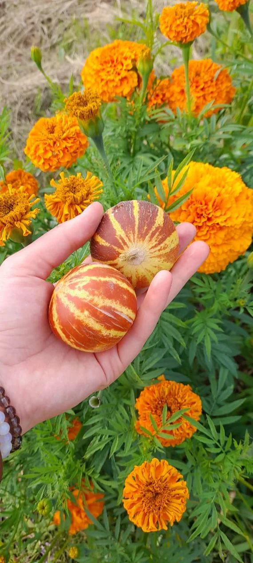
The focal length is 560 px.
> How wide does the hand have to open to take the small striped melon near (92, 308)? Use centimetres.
5.7
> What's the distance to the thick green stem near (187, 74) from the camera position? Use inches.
19.1
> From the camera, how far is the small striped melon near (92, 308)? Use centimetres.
37.2
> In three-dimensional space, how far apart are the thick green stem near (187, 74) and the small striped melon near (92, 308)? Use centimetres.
23.9
